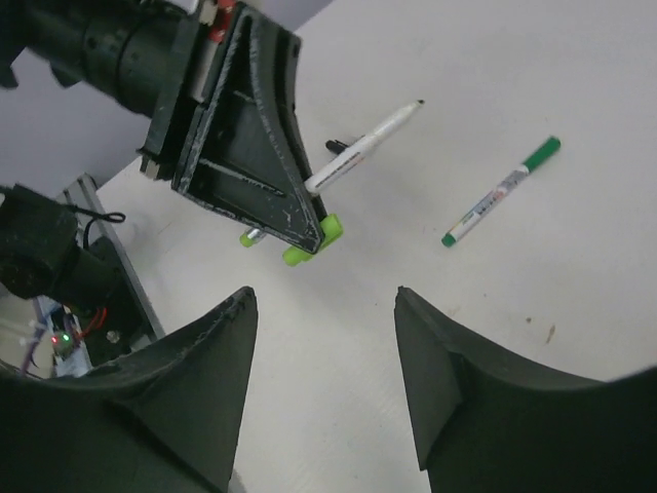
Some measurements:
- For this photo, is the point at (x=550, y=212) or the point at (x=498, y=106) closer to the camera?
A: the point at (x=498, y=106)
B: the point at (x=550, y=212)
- B
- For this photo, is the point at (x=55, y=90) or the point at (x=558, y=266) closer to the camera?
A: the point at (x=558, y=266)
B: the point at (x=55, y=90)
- A
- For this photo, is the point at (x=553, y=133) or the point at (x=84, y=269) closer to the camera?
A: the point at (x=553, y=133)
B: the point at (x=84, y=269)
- A
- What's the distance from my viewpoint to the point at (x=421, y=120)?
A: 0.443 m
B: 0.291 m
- A
